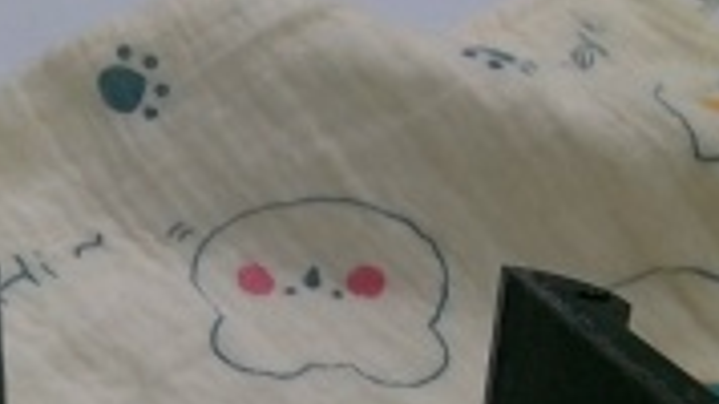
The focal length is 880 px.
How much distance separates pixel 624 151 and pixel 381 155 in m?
0.053

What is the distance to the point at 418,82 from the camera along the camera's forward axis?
0.202 m

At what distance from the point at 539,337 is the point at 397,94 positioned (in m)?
0.110

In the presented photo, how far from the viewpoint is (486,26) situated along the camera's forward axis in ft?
0.964

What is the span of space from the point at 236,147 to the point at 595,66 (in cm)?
13.8

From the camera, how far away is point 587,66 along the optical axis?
290mm

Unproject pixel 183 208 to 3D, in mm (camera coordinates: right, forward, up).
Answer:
(-39, 193, -1)

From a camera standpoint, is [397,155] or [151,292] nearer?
[151,292]

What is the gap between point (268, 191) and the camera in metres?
0.195

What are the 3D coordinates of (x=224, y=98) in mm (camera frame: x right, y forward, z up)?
(-31, 198, 23)

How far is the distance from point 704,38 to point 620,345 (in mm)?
250

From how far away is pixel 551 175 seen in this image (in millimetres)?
207

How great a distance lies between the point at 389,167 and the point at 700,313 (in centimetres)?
7.6

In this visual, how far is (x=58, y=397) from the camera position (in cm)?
15.5

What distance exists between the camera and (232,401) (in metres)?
0.166

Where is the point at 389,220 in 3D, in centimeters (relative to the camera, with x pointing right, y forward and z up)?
(0.6, 19.9, -0.4)

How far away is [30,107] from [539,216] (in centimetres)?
11.7

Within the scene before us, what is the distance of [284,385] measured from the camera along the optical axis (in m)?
0.173

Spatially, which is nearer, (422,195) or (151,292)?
(151,292)

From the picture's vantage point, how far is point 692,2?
335 millimetres
